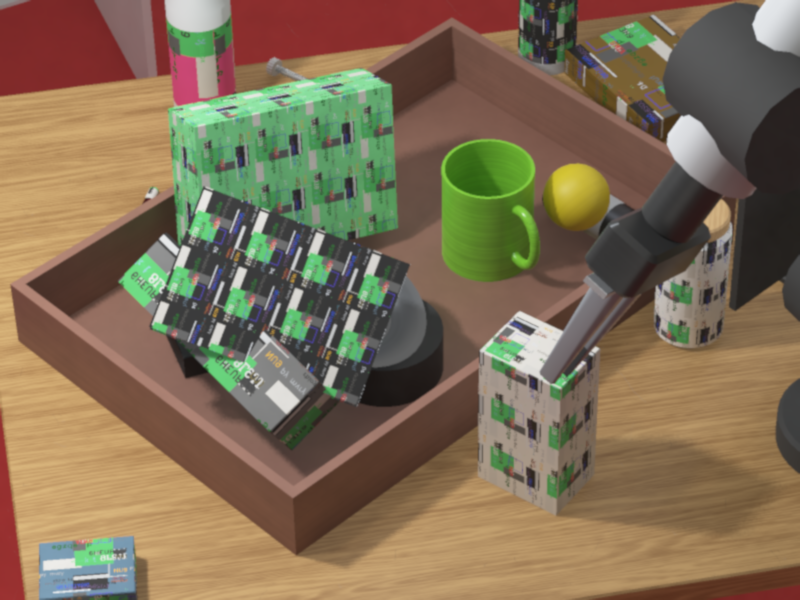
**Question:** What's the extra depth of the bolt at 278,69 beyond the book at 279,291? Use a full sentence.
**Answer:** Relative to the camera, the bolt at 278,69 is deeper than the book at 279,291 by 0.45 m.

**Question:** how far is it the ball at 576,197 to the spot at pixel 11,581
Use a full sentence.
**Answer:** The ball at 576,197 and the spot at pixel 11,581 sit about 1.24 m from each other.

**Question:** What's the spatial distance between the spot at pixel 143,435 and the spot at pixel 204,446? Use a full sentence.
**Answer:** A straight line from the spot at pixel 143,435 to the spot at pixel 204,446 would be 0.10 m long.

